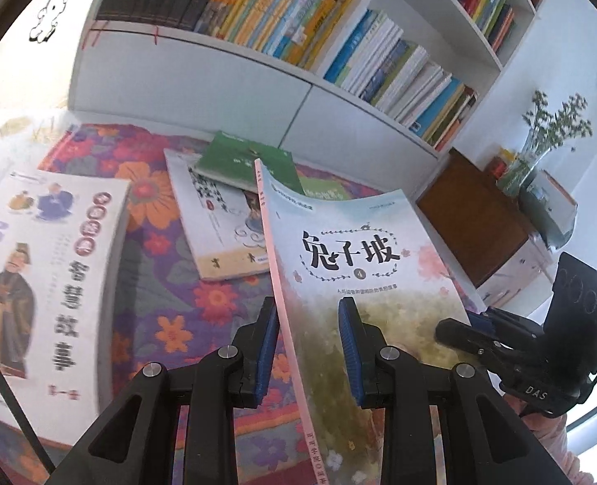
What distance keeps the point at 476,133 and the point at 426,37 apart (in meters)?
0.362

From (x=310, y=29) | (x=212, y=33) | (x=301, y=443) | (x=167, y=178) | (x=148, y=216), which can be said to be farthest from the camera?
(x=310, y=29)

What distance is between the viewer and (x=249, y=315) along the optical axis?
0.223m

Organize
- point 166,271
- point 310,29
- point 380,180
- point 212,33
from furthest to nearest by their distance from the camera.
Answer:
point 380,180 → point 310,29 → point 212,33 → point 166,271

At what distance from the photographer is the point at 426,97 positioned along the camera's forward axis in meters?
0.564

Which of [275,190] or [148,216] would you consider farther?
[148,216]

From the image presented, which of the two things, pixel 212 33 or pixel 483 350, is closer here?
pixel 483 350

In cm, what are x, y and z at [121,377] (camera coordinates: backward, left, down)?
(-12.7, 12.4, 9.4)

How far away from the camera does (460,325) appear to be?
0.150 metres

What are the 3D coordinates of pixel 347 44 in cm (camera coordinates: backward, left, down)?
(-42.6, -10.4, -43.4)

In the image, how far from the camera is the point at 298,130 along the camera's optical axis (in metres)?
0.528

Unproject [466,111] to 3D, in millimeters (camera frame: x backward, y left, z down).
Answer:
(-586, -522, -411)

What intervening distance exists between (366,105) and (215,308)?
53.6 cm

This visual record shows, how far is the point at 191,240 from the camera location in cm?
24.2

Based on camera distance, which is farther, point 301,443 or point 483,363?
point 301,443

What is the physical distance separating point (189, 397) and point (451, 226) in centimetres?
78.9

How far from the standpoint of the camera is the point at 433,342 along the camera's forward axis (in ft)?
0.503

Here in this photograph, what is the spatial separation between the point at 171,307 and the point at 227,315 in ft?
0.166

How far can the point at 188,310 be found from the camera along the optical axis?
0.631ft

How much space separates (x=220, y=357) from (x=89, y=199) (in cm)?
19.4

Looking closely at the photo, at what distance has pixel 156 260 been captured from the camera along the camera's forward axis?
0.690 feet

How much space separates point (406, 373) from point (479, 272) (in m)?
0.690

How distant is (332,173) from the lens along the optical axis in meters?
0.593
